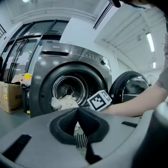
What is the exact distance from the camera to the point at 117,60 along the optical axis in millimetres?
2222

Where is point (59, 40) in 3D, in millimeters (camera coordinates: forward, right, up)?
(1480, -961, 1820)

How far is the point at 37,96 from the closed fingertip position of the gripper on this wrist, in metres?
0.25

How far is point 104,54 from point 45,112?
217.6 centimetres

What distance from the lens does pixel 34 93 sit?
186 mm

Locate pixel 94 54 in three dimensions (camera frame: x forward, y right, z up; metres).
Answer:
(0.359, 0.089, 0.228)

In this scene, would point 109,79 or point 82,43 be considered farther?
point 82,43

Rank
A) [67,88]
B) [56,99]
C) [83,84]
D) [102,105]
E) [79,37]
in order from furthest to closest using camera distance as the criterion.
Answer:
[79,37]
[83,84]
[67,88]
[56,99]
[102,105]

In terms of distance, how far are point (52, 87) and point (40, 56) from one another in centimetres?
48.6

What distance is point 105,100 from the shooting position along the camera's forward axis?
180 mm

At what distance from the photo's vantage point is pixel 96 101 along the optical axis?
0.19 meters

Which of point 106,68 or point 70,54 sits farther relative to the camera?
point 106,68

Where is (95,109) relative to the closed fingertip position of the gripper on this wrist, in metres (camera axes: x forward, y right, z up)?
(0.072, 0.057, -0.050)

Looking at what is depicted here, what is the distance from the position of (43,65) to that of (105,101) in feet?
1.16

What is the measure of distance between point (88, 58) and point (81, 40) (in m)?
1.65

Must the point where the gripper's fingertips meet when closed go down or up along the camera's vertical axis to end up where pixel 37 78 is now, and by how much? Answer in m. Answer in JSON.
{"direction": "up", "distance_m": 0.080}

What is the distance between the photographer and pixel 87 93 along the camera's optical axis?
777mm

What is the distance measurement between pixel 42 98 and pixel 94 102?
0.887 ft

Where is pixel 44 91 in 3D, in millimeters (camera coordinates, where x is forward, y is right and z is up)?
(218, -216, -40)

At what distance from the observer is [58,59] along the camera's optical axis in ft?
0.80

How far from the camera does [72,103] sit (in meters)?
0.31

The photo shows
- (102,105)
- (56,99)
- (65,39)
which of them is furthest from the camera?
(65,39)

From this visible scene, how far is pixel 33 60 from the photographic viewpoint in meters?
1.06

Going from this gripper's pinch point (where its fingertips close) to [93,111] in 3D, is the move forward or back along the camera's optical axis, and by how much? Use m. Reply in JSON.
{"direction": "back", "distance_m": 0.024}

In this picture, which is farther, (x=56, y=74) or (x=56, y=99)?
(x=56, y=99)

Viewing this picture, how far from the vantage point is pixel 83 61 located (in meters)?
0.30

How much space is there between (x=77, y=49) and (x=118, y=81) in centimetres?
37.6
